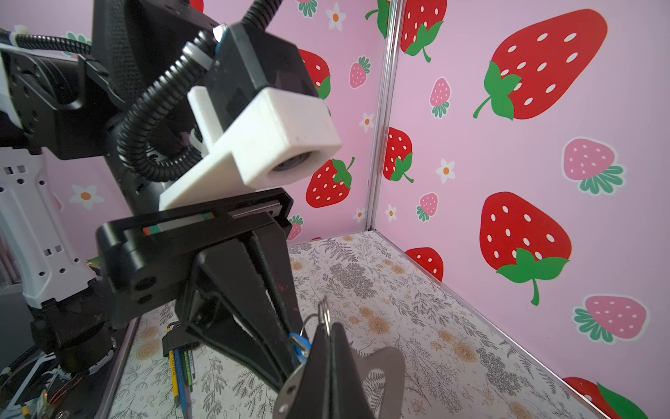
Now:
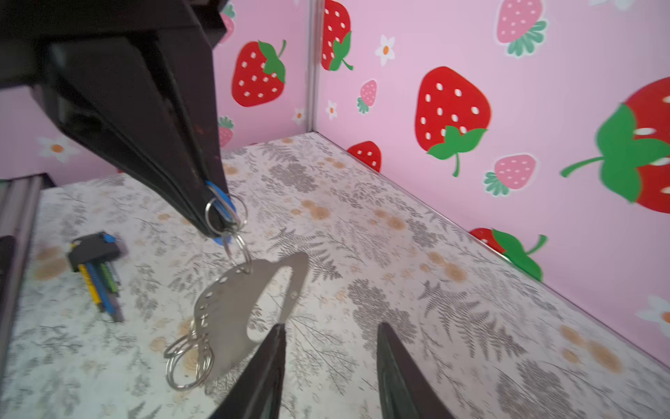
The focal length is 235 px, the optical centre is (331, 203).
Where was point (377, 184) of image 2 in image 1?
[439, 297]
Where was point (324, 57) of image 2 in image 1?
[386, 169]
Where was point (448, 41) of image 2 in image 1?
[511, 171]
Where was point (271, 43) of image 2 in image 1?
[342, 160]
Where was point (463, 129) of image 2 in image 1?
[538, 255]
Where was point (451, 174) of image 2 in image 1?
[530, 301]
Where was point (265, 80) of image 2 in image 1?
[334, 186]
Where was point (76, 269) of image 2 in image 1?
[166, 354]
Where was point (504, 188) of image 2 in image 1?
[606, 333]
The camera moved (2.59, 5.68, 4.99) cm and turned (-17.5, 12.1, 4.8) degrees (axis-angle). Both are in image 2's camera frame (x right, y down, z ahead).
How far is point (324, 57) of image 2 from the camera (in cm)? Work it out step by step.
In image 1: (386, 169)
Lens distortion: small, but non-square pixels can throw off triangulation
Estimated depth: about 76.4 cm
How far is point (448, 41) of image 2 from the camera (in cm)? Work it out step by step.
In image 1: (511, 171)
Lens distortion: small, but non-square pixels can throw off triangulation
Estimated depth: about 48.0 cm
